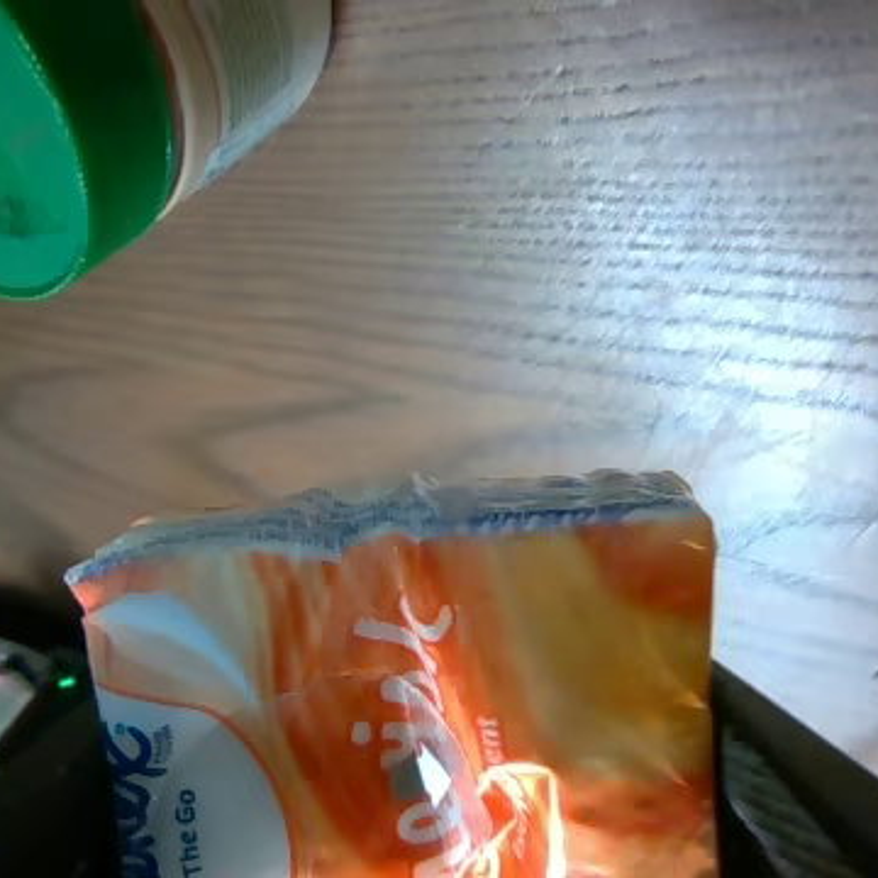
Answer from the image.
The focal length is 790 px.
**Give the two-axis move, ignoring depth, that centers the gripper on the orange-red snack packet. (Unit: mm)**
1 mm right, then 20 mm up.

